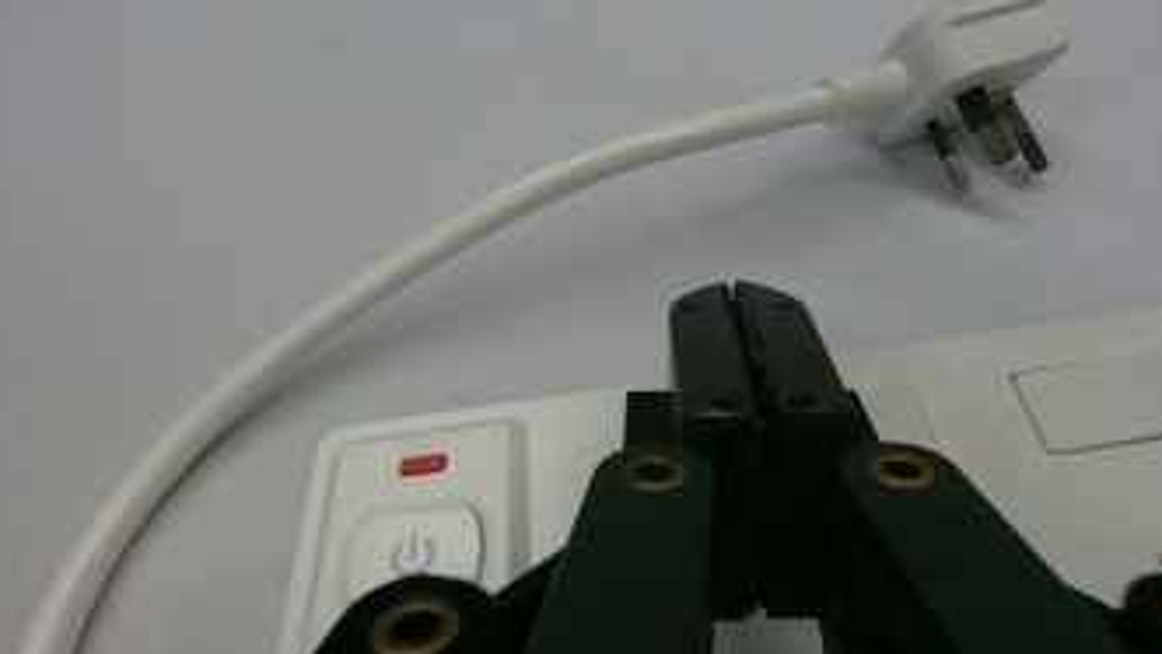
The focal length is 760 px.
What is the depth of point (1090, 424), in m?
0.107
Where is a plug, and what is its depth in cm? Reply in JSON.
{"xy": [974, 47], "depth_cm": 15.4}
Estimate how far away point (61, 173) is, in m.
0.205
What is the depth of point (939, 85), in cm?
15.5
